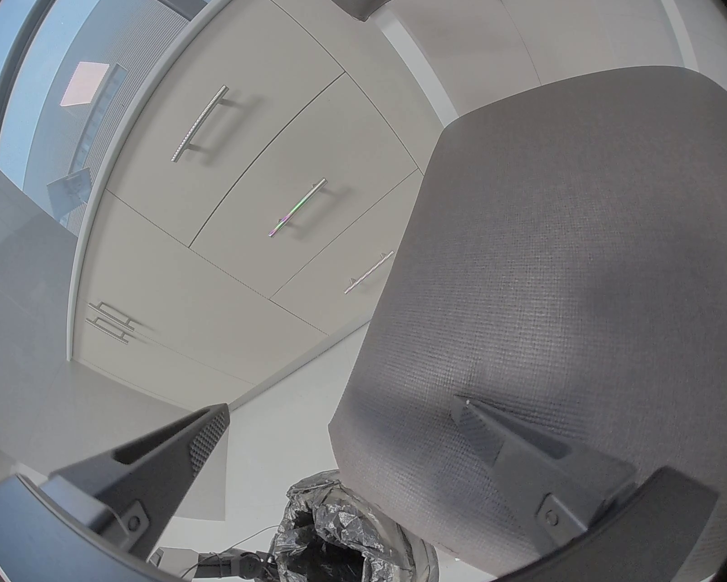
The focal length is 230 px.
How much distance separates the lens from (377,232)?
50.4cm

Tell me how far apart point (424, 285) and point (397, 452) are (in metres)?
0.088

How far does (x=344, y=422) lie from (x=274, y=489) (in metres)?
0.805

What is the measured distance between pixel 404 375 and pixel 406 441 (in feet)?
0.101

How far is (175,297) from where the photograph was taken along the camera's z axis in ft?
1.540

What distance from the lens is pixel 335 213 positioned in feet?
1.485

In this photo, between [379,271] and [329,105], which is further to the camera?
[379,271]

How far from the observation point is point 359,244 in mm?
513

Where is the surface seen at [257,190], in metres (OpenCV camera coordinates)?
(-0.189, -0.184, 0.381)

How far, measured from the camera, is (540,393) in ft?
0.232

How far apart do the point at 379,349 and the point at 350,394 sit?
0.102 feet

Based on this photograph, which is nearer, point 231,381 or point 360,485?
point 360,485

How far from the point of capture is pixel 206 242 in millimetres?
412

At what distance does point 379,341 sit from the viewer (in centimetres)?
13.5

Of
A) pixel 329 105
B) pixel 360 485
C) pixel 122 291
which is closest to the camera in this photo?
pixel 360 485

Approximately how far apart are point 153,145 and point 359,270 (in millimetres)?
497

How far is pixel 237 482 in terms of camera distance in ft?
2.300

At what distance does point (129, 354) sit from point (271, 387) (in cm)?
57.1

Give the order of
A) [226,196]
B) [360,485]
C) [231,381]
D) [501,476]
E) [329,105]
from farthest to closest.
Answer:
[231,381]
[226,196]
[329,105]
[360,485]
[501,476]

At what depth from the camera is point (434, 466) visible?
7.9 centimetres

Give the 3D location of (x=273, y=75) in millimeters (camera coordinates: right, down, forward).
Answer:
(-130, -335, 267)

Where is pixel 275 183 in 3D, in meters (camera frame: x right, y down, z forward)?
(-0.156, -0.195, 0.382)

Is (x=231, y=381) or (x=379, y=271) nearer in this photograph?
(x=379, y=271)
